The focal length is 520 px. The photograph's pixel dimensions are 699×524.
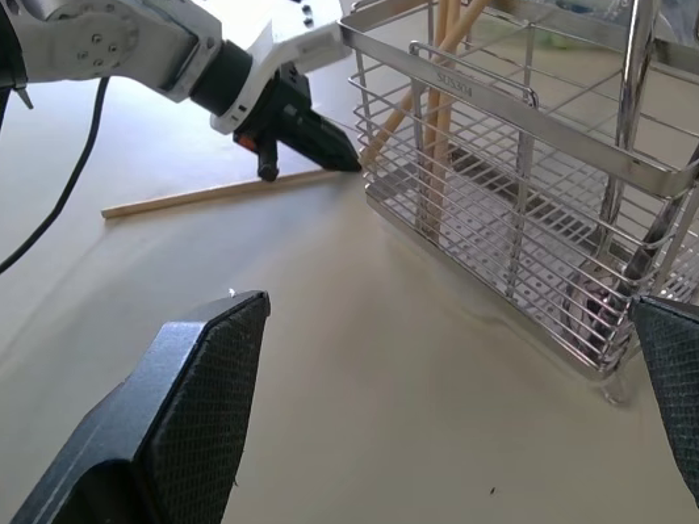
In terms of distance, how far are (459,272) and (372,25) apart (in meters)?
0.158

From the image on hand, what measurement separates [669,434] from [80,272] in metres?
0.383

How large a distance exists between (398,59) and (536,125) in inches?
3.61

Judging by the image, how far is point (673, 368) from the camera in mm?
85

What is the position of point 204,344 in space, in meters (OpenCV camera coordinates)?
(-0.021, 0.012, 0.074)

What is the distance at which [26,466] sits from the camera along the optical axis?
272 millimetres

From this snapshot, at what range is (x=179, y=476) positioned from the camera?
64 mm

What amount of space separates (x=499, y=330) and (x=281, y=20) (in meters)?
0.239

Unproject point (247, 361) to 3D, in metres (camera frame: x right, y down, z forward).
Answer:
(-0.018, 0.017, 0.091)

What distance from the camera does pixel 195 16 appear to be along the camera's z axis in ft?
1.046

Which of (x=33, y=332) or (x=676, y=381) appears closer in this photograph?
(x=676, y=381)

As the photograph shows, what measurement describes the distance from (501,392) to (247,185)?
10.25 inches

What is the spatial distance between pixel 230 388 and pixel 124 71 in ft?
0.940

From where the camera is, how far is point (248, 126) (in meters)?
0.364

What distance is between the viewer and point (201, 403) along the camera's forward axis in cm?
7.0

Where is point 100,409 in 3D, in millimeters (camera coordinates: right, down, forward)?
(-31, 19, 65)

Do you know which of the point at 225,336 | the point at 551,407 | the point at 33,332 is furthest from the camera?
the point at 33,332

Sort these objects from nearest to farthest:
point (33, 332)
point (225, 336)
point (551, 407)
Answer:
point (225, 336)
point (551, 407)
point (33, 332)

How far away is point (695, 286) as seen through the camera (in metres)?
0.259

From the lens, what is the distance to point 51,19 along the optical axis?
261 millimetres

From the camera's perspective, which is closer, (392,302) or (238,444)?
(238,444)

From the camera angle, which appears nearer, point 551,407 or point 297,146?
point 551,407

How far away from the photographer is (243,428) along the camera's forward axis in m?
0.087
